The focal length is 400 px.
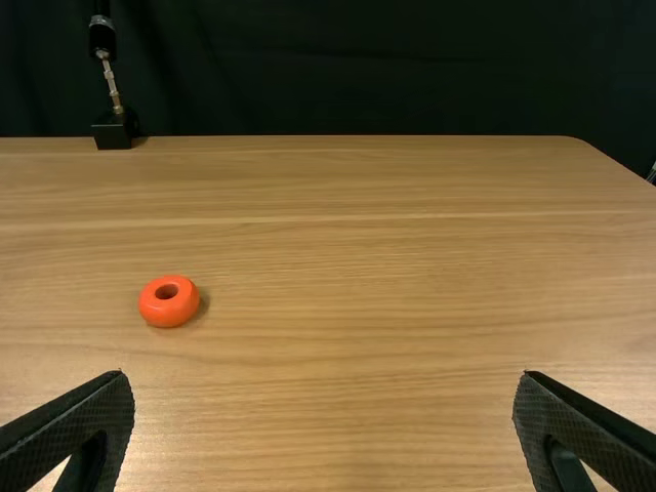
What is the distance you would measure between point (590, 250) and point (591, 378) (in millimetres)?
168

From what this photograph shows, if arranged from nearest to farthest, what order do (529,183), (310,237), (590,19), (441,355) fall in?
1. (441,355)
2. (310,237)
3. (529,183)
4. (590,19)

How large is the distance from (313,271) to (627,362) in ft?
0.802

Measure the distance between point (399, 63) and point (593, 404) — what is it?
666 mm

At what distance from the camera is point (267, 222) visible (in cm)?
41.1

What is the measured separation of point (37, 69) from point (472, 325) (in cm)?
74.0

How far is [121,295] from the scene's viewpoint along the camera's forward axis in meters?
0.320

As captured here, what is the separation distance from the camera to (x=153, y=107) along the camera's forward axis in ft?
2.241

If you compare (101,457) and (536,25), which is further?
(536,25)

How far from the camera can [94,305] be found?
310 mm

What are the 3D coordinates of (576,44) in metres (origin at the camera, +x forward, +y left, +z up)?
(0.632, -0.410, 0.327)

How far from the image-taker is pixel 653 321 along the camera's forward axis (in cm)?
31.4

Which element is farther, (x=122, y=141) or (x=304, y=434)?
(x=122, y=141)

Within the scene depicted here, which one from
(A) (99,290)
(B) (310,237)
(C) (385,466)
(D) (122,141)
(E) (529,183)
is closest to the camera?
(C) (385,466)

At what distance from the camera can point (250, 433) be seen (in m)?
0.232

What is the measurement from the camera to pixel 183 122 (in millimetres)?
699

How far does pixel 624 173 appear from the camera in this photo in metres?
0.531

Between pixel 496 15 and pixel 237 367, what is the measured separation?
0.646 m

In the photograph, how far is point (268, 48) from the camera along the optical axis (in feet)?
2.079

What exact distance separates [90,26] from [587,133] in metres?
0.813

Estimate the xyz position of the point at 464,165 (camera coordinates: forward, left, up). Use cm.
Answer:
(53.6, -19.4, 11.1)

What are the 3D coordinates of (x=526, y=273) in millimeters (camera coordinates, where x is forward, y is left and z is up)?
(357, -185, -23)

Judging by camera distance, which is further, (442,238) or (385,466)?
(442,238)
